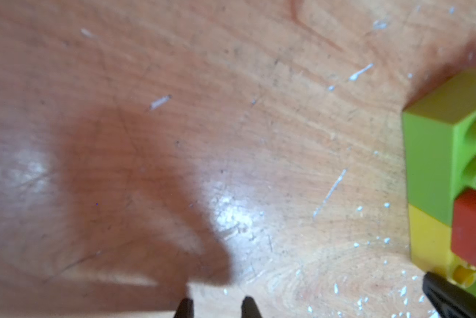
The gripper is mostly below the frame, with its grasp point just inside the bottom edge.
| sensor-to-yellow studded plastic brick at (433, 257) distance | 12.6 cm |
| sensor-to-lime-green studded plastic brick at (463, 125) distance | 8.1 cm |
| the lime-green studded plastic brick at (463, 125) up/down from approach axis (gripper frame) | Up 6.4 cm |
| the yellow studded plastic brick at (433, 257) lateral offset from jaws | Right 11.2 cm |
| the lime-green studded plastic brick at (463, 125) lateral side relative to the gripper | Right |
